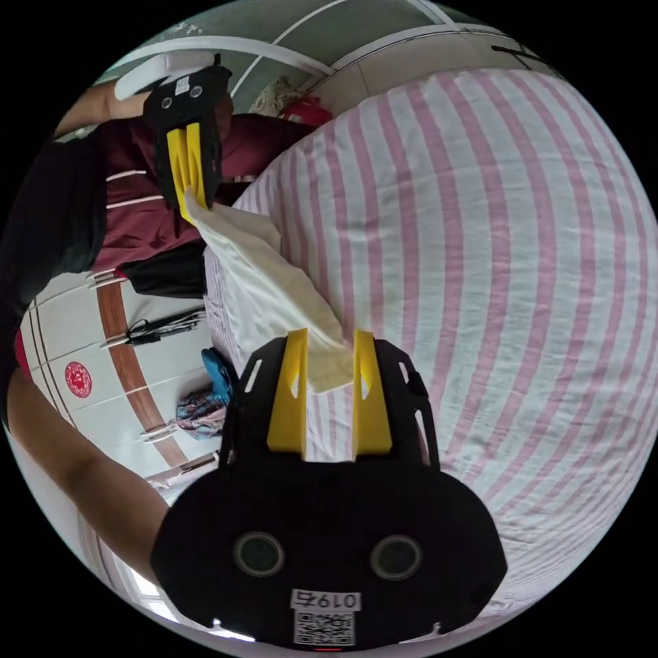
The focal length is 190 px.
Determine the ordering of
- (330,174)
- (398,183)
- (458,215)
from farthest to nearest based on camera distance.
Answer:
(330,174) > (398,183) > (458,215)

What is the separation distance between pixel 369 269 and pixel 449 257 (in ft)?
0.224

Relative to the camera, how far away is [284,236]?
0.240 meters

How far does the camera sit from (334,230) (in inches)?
6.85

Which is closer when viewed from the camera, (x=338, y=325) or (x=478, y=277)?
(x=478, y=277)

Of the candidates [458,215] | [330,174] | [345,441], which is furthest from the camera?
[345,441]

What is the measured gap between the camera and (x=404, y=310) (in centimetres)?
14.1

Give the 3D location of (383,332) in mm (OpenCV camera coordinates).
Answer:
(44, -2, 160)

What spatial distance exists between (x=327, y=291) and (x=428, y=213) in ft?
0.402

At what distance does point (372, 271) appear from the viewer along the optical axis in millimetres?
155

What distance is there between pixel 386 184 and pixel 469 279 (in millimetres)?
98

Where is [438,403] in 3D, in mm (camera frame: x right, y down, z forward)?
(83, 53, 131)

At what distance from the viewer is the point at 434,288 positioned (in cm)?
12.1

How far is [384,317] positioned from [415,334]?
0.098ft

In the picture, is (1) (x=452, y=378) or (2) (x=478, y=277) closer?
(2) (x=478, y=277)

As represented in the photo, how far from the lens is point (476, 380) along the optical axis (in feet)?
0.351

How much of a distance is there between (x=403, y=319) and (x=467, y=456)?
4.95 inches

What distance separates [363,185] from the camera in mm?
138

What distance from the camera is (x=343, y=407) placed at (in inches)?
8.55

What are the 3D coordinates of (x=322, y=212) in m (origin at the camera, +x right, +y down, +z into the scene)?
(-0.010, -0.129, 0.180)

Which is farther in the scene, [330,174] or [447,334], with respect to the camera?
[330,174]

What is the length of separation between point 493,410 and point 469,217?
0.128 m

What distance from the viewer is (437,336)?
0.125m
